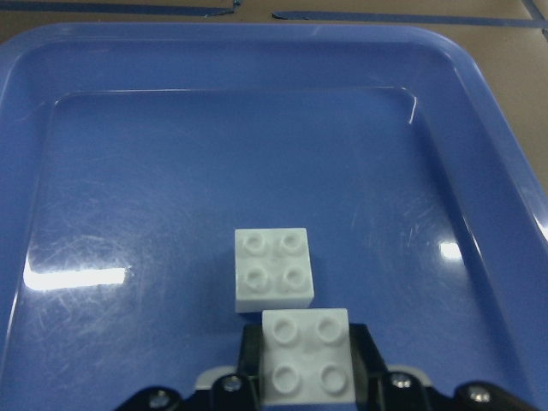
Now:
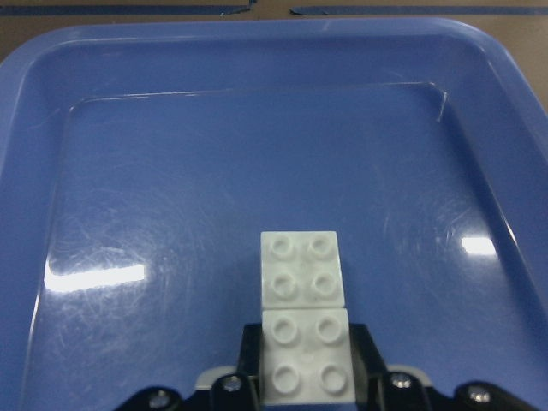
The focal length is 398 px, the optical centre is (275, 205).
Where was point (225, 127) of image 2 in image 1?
[205, 124]
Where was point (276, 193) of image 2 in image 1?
[251, 188]
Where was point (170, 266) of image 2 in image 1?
[148, 254]
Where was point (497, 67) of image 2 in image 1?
[463, 74]
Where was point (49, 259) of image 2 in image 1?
[30, 246]
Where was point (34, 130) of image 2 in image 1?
[19, 122]
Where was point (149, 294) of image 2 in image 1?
[127, 280]
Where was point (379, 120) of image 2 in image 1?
[353, 121]
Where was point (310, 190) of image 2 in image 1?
[284, 186]
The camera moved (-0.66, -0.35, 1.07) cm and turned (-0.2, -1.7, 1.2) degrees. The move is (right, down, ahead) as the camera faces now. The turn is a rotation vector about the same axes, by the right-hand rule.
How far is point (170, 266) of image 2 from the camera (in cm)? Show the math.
Match in image 1: (148, 254)
Lens distortion: small
Corrected for the turn = (148, 254) rotated by (0.2, 1.7, -1.2) degrees = (162, 255)
Disparity in y = 255 - 266 = -11 px
Pixels from centre = 255 - 205 = 50 px
Depth = (focal length · move down - pixels from centre · move ahead) / disparity = (398 · (-0.35) - 50 · 1.07) / (-11) = (-139.3 - 53.5) / (-11) = -192.8 / (-11) = 17.5 cm
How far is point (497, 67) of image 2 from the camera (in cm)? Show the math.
Match in image 1: (463, 74)
Lens distortion: small
Corrected for the turn = (463, 74) rotated by (0.2, 1.7, -1.2) degrees = (475, 66)
Disparity in x = 475 - 497 = -22 px
Pixels from centre = 475 - 275 = 200 px
Depth = (focal length · move right - pixels from centre · move ahead) / disparity = (398 · (-0.66) - 200 · 1.07) / (-22) = (-262.68 - 214) / (-22) = -476.68 / (-22) = 21.7 cm
